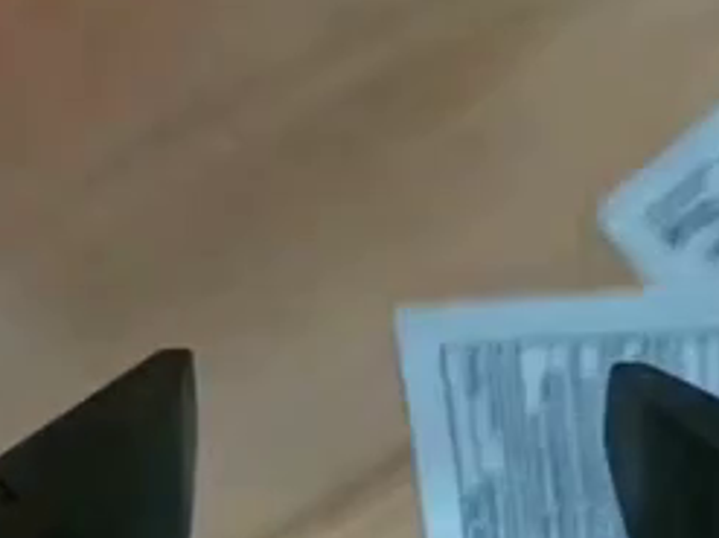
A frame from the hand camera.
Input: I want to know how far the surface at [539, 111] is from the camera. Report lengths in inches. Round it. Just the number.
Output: 5
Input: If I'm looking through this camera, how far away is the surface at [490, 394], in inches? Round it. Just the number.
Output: 5
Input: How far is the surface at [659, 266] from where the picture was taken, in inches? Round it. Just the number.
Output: 5
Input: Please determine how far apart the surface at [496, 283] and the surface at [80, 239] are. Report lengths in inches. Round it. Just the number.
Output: 2
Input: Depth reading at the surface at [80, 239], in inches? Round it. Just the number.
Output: 5
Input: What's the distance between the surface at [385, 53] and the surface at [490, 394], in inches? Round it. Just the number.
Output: 2
